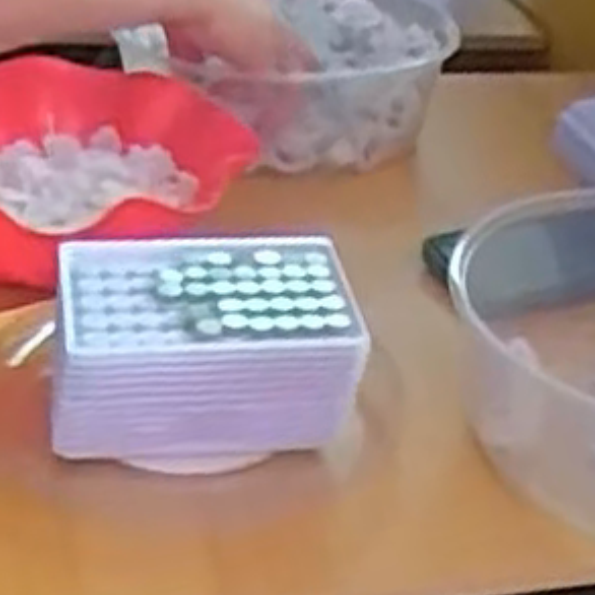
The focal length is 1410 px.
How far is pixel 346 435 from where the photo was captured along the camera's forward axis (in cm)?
66.8

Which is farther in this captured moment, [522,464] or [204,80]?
[204,80]

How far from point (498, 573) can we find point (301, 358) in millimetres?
131

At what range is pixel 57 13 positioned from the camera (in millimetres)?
831

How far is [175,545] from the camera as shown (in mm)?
601

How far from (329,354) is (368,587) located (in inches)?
4.52

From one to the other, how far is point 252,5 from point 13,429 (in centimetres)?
36.6

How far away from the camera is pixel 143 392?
63.3 cm

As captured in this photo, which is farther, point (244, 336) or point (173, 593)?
point (244, 336)

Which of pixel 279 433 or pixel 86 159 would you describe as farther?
pixel 86 159

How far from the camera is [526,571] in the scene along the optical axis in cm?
60.1

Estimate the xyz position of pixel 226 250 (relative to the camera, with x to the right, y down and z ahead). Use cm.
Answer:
(-3.4, -2.3, 68.7)

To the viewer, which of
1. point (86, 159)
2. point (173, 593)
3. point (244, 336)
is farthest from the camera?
point (86, 159)

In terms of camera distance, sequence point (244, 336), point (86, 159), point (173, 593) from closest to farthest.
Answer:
point (173, 593)
point (244, 336)
point (86, 159)

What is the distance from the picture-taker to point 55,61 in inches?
38.14

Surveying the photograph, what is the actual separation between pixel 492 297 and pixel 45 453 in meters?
0.305

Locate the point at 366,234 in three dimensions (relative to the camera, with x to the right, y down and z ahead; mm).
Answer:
(49, -44, 988)

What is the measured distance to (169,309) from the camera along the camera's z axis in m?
0.651

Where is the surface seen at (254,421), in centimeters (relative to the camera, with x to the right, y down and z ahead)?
(-1.9, 5.7, 64.9)

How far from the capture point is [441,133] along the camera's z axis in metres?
1.072

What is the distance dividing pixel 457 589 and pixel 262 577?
8.4 centimetres

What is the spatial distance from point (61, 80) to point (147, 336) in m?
0.391

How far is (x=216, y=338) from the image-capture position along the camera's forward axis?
0.633 metres
